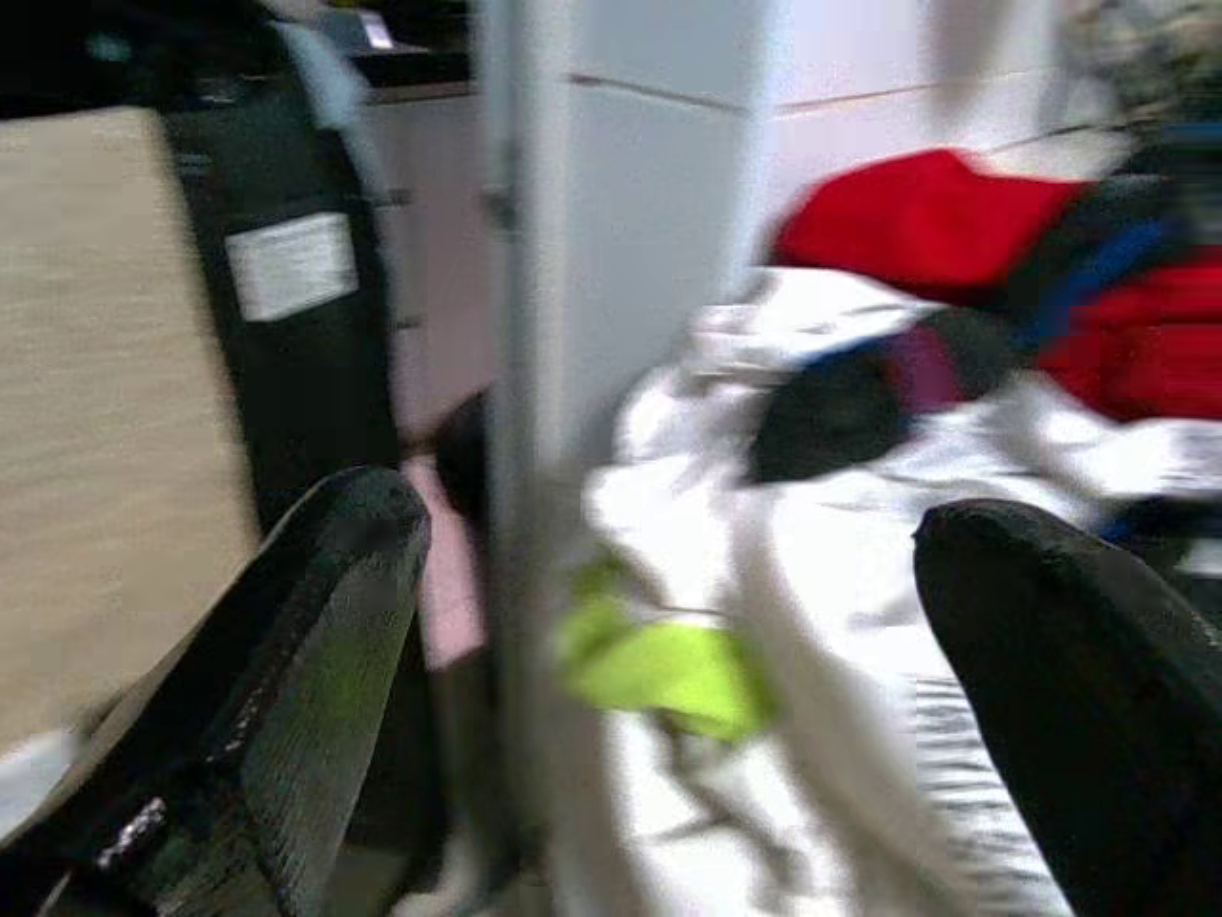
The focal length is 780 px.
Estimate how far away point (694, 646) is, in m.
0.293
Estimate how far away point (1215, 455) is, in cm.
25.9
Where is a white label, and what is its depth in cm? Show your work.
Pixel: (294, 266)
Endpoints: (238, 281), (353, 252)
Apparent size = √((353 - 238)² + (281 - 252)²) = 119 px
Actual size ≈ 7.0 cm
Depth = focal length · actual size / apparent size = 780 · 7.0 / 119 = 45.9 cm
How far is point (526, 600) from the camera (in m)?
0.690
